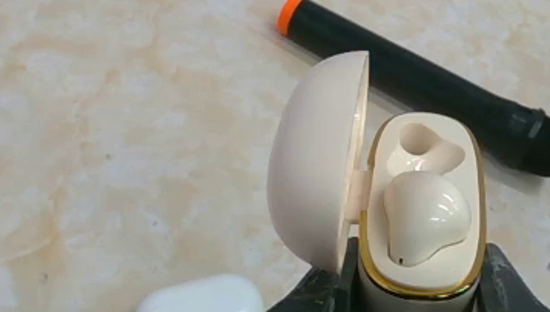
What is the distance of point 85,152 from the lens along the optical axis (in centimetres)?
43.8

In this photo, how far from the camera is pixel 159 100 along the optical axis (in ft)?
1.553

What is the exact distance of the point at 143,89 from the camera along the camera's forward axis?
477 mm

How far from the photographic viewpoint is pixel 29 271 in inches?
15.16

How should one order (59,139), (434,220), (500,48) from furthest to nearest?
(500,48), (59,139), (434,220)

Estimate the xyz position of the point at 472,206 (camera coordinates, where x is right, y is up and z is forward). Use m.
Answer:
(0.036, -0.009, 0.118)

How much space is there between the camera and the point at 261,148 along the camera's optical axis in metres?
0.465

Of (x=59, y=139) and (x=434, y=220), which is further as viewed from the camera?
(x=59, y=139)

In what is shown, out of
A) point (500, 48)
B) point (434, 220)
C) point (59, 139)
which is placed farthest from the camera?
point (500, 48)

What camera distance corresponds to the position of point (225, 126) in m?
0.470

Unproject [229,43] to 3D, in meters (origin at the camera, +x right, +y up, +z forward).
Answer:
(-0.031, 0.084, 0.519)

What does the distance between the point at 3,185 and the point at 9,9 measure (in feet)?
0.476

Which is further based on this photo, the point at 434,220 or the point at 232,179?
the point at 232,179

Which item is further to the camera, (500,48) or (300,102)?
(500,48)

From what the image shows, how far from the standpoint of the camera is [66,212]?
41.0cm

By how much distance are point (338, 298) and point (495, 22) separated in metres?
0.558

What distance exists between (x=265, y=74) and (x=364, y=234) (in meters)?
0.398

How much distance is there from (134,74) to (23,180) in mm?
107

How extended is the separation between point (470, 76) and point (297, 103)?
46.2 cm

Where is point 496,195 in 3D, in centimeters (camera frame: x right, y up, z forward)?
(16.5, -3.0, 47.6)

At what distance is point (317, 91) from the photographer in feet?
0.411

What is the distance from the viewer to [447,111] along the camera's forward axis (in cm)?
49.0

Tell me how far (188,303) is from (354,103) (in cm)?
26.1
